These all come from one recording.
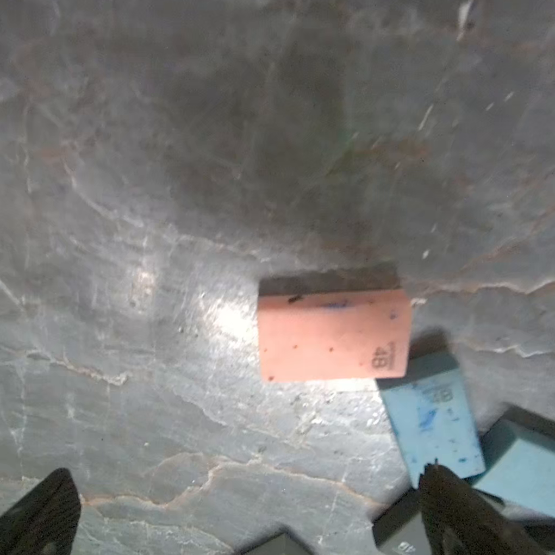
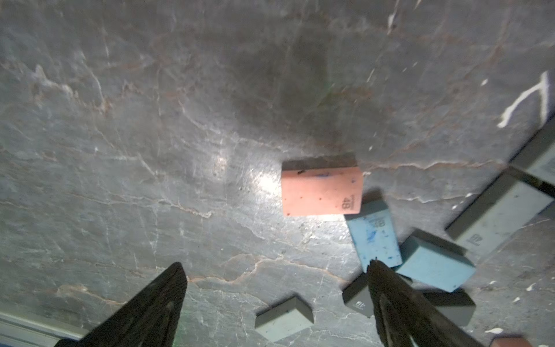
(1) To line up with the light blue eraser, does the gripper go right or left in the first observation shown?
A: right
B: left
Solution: A: right
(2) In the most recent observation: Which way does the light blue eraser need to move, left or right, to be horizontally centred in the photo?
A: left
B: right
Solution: A: left
